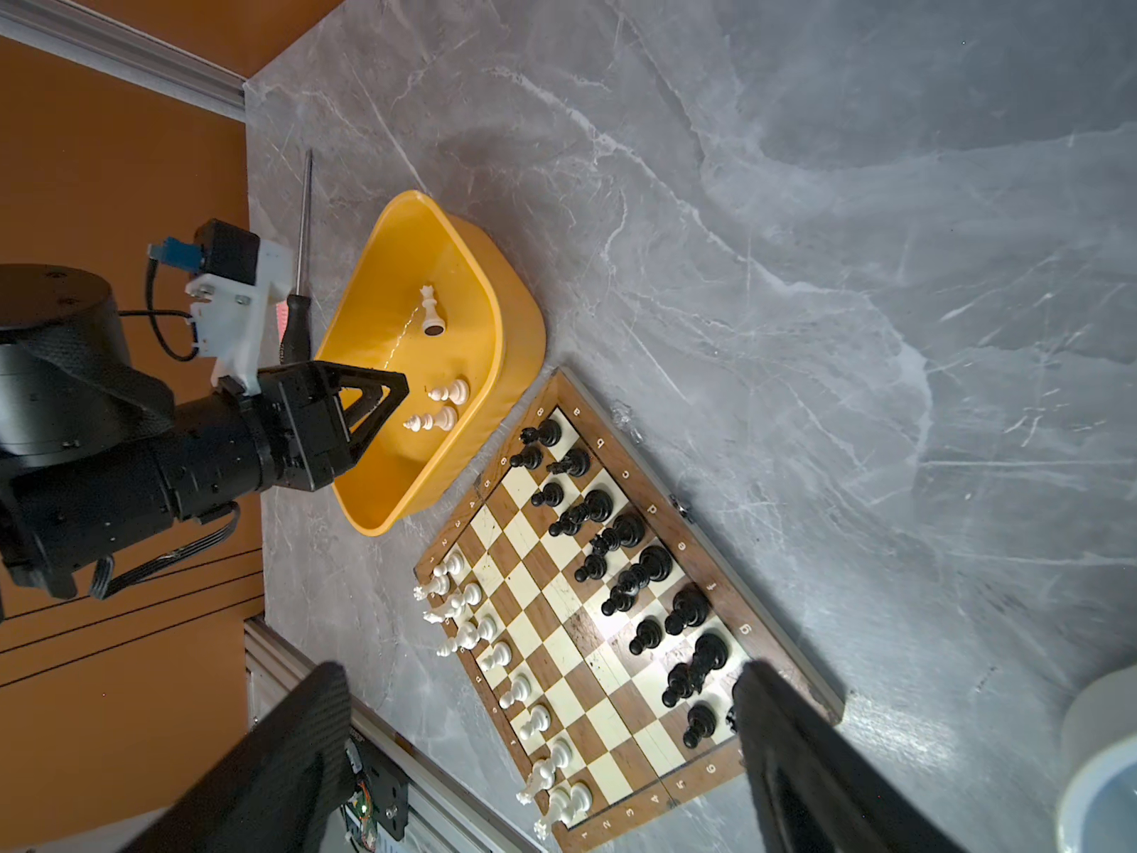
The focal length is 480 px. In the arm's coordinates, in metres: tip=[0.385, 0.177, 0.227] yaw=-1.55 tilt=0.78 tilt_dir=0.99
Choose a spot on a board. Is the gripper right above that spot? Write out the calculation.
Board: pixel (615, 631)
Spot straight below the gripper: (781, 494)
Error right in the image ~ -0.094 m
Error up in the image ~ -0.095 m
Image right, in the arm's axes = (cos(yaw), sin(yaw)) = (cos(-1.55), sin(-1.55)) = (0.021, -1.000)
Image up, in the arm's axes = (-sin(yaw), cos(yaw)) = (1.000, 0.021)
Move = error right * image right + error up * image up = -0.094 * (0.021, -1.000) + (-0.095) * (1.000, 0.021) = (-0.097, 0.092) m
New position = tip + move = (0.385, 0.177) + (-0.097, 0.092) = (0.288, 0.269) m
Distance to move = sqrt((-0.097)**2 + 0.092**2) = 0.134 m
Lined up (within 0.02 m)? 0.134 >= 0.02, so no
